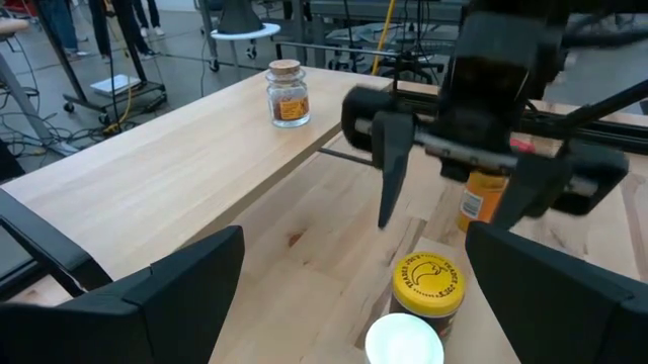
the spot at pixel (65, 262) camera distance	6 inches.
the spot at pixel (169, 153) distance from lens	12 inches.
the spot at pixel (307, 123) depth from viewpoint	14 inches.
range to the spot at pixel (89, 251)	8 inches.
